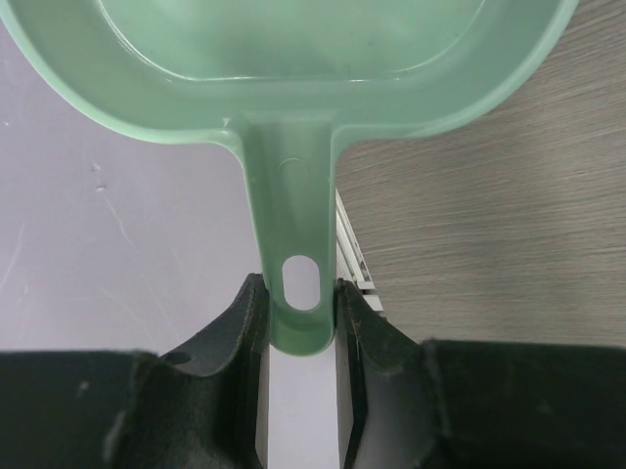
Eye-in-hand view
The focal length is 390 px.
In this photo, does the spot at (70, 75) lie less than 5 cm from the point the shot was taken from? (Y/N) N
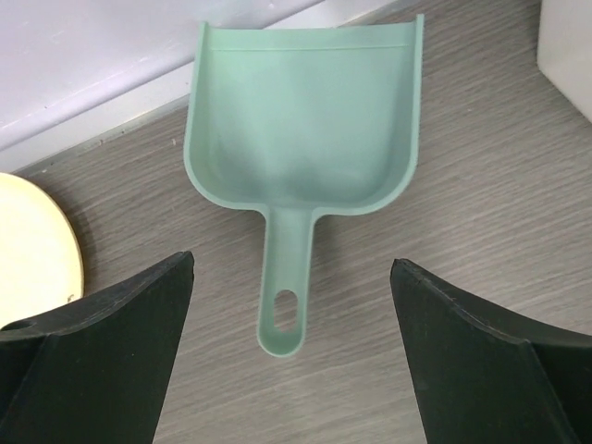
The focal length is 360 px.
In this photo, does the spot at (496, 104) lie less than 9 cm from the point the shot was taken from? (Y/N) N
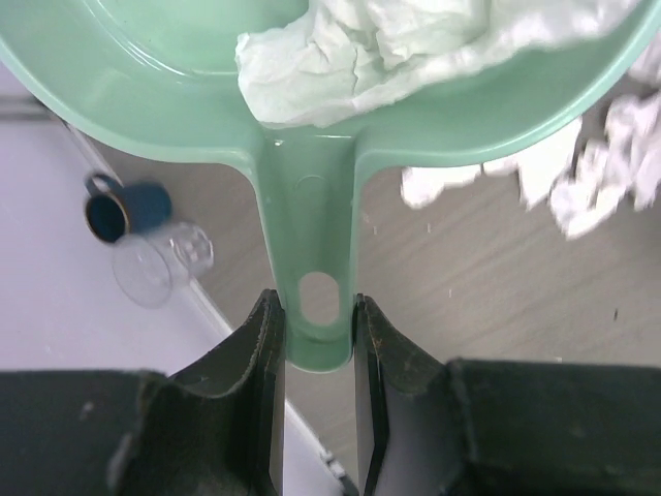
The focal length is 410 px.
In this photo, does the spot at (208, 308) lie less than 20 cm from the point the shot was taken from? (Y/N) N
